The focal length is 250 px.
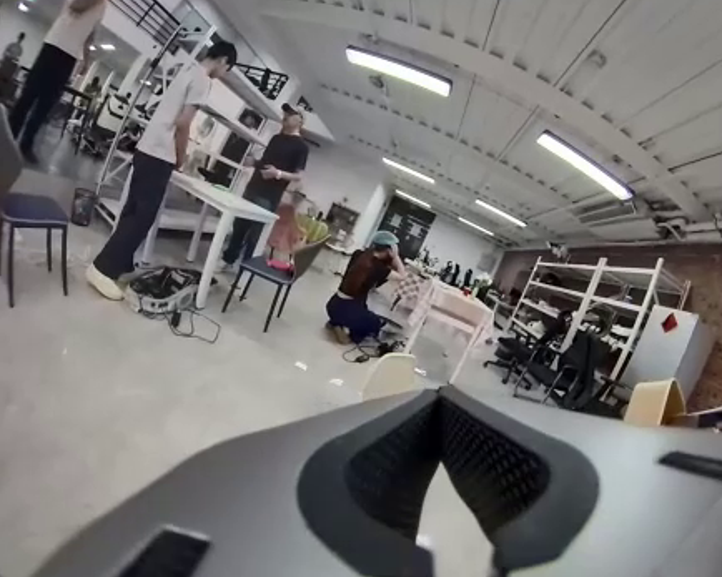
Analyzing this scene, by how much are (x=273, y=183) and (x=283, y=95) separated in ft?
7.19

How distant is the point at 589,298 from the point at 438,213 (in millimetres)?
3136

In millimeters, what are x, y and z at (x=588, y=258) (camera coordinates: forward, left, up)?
(3137, -3856, 458)

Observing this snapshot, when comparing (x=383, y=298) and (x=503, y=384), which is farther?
(x=383, y=298)

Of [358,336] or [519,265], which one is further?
[519,265]

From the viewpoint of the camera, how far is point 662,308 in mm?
1176

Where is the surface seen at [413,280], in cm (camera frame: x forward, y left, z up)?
(345.6, -72.9, 11.4)

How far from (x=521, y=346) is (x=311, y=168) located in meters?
5.09

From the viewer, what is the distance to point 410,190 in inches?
179.89

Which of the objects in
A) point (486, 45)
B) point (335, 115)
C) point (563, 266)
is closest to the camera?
point (486, 45)

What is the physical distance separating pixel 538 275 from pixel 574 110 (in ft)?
11.28

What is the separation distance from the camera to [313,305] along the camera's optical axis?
105.45 inches

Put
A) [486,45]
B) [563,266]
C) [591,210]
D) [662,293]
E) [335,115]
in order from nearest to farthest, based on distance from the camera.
1. [486,45]
2. [662,293]
3. [591,210]
4. [563,266]
5. [335,115]

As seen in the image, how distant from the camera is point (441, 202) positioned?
14.493 ft

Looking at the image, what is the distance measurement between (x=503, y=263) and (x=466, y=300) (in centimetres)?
326.0

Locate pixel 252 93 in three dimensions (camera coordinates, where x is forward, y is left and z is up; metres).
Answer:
(2.268, 1.297, 2.016)

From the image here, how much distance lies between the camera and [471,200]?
13.468ft

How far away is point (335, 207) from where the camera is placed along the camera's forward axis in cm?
495.4

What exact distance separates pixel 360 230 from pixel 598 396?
4472 millimetres

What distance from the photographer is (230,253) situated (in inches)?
92.27

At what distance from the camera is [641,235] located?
75.16 inches

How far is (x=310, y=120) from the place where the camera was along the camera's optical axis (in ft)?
15.45

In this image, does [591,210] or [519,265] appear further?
[519,265]
